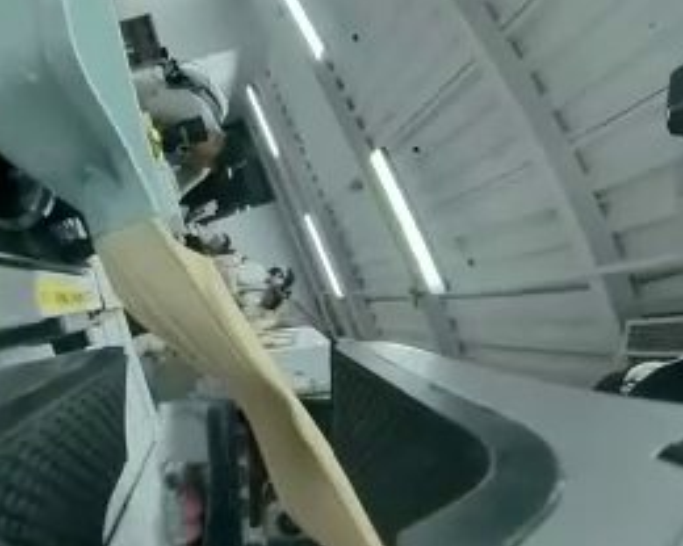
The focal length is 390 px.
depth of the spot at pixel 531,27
roughly 1909 millimeters
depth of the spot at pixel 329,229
roughly 5021 millimeters
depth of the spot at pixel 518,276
roughly 3032 millimeters
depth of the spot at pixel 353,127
roughly 4024 millimeters
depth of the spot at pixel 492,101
roughly 2447 millimeters
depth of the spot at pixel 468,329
roughly 3926 millimeters
